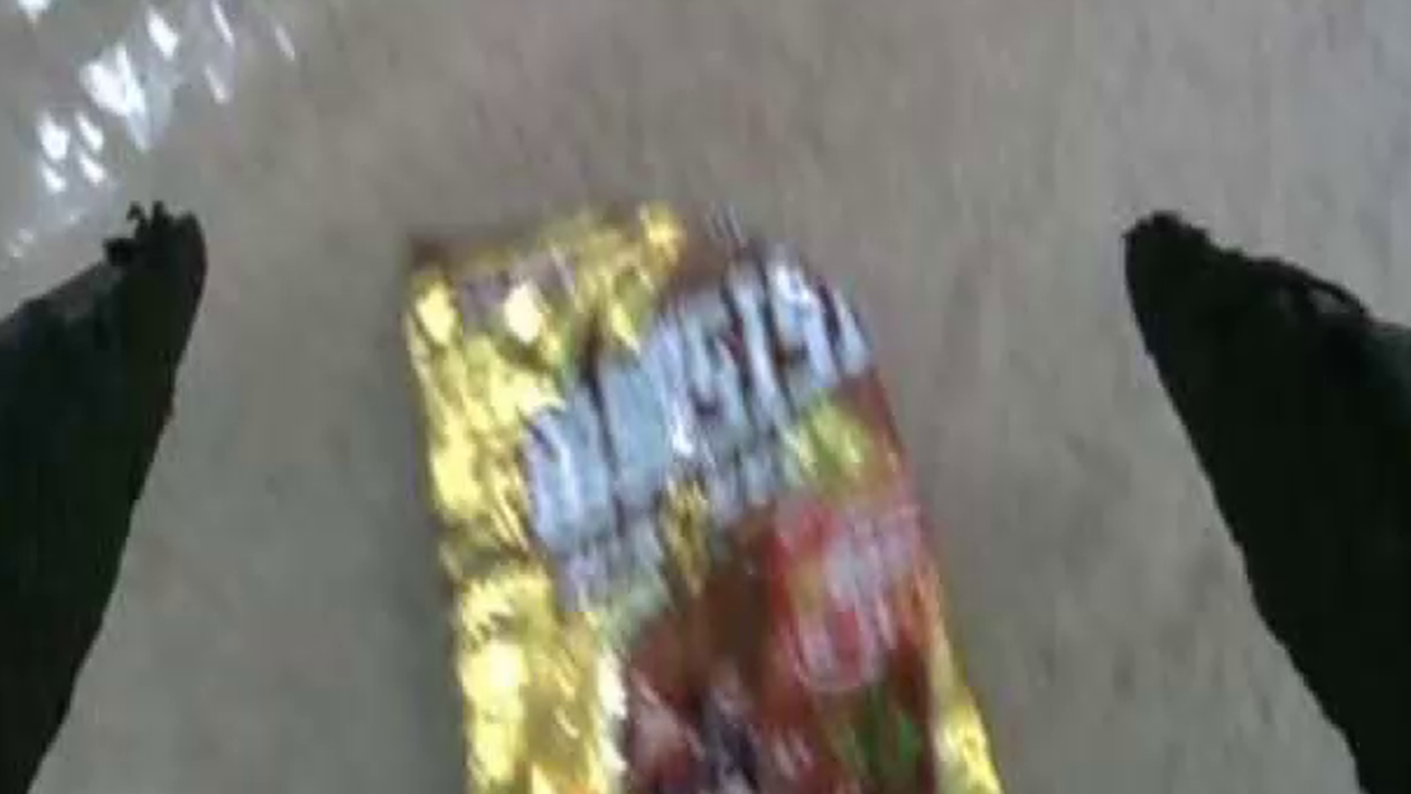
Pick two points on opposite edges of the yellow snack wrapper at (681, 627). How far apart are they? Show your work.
Physical size ~ 6.6 cm
Edges: (457, 672), (936, 578)
Size in pixels = sqrt((936 - 457)**2 + (672 - 578)**2) = 488 px
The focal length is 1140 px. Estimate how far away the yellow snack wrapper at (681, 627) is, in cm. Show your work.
Distance from the camera = focal length * physical size / size in pixels = 1140 * 6.6 / 488 = 15.4 cm
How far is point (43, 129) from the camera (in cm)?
19.4
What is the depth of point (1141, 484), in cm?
16.7
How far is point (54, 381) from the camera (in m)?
0.092
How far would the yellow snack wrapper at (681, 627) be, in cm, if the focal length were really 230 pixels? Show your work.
Distance from the camera = focal length * physical size / size in pixels = 230 * 6.6 / 488 = 3.1 cm
